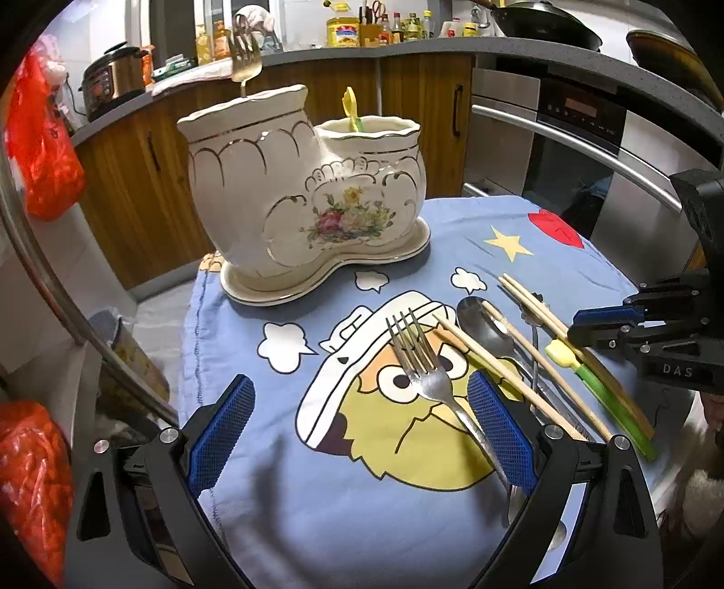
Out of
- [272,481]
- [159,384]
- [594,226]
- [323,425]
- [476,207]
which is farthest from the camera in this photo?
[159,384]

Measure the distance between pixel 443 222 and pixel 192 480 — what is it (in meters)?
0.297

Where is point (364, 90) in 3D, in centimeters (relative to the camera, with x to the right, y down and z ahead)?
(0.4, -77.3, 82.5)

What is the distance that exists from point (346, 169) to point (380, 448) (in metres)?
0.167

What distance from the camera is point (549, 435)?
6.4cm

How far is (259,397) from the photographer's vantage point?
157mm

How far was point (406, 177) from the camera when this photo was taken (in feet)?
0.574

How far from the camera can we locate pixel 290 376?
0.167 m

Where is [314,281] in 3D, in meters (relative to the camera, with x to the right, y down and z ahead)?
(-0.035, -0.013, 0.200)

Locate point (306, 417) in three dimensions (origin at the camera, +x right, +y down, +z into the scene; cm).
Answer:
(-3.3, 6.8, 14.8)

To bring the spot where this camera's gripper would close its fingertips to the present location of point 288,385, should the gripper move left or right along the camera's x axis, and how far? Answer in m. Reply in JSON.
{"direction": "left", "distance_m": 0.046}

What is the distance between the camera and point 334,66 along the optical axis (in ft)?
2.364

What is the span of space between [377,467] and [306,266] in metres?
0.140

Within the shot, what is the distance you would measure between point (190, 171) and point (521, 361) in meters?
0.246

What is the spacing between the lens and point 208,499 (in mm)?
106

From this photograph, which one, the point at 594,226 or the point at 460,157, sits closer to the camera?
the point at 594,226

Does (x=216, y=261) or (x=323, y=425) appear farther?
(x=216, y=261)

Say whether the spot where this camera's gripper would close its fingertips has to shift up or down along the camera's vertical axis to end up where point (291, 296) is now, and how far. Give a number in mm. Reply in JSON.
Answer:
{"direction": "up", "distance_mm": 36}

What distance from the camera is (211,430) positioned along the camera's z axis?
7.3 cm

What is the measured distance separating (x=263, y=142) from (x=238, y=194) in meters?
0.032

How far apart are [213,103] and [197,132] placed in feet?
2.800

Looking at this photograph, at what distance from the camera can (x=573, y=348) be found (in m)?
0.163

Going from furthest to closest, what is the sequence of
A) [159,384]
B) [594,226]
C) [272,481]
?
[159,384] > [594,226] > [272,481]

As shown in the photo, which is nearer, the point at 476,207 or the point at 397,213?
the point at 397,213

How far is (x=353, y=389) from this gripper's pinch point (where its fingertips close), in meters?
0.037

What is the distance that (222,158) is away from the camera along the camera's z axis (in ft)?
0.399

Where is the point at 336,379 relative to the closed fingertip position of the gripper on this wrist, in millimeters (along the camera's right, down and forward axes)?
(-16, 14, 36)
